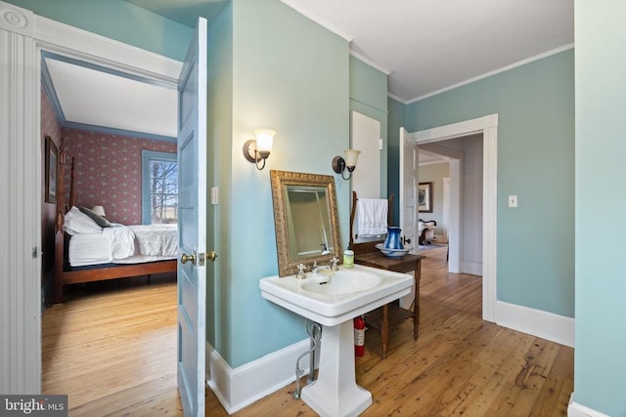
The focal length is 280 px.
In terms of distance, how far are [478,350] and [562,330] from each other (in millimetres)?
822

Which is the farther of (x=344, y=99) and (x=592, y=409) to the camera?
(x=344, y=99)

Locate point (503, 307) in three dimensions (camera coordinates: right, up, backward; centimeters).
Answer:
(190, -98, -274)

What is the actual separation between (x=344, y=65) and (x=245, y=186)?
1.31m

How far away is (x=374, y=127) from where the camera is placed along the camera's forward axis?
2.64 m

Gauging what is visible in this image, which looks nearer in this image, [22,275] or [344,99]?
[22,275]

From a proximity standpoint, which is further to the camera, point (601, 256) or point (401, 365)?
point (401, 365)

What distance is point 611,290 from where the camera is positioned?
4.44 ft

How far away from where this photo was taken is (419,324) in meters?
2.66

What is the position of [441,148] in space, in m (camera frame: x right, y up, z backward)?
(1.90, 0.88, -4.07)

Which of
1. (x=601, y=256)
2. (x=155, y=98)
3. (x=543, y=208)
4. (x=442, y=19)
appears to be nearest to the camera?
(x=601, y=256)

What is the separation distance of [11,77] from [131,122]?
12.5ft

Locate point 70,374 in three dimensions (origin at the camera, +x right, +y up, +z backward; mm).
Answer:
(-1686, -1158, -1916)

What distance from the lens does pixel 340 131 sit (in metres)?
2.16

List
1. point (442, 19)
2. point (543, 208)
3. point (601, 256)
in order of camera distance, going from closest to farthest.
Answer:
point (601, 256), point (442, 19), point (543, 208)

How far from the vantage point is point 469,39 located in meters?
2.25

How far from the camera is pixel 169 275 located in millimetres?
4562

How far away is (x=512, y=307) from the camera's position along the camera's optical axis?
269 centimetres

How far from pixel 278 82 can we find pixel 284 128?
0.96ft

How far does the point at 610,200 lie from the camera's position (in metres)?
1.36

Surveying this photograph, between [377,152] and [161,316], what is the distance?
2830mm

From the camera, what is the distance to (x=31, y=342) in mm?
1436

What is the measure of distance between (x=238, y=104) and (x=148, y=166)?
191 inches
